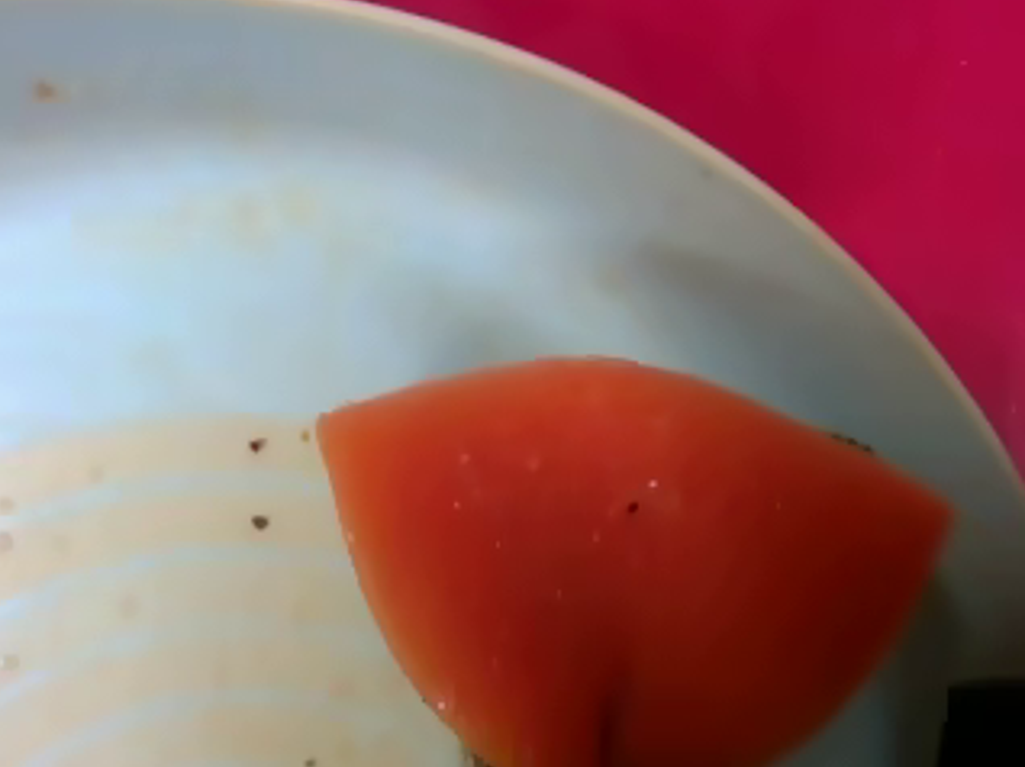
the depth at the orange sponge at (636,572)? Its depth is about 3.6 inches.
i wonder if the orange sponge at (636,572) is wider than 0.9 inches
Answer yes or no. yes
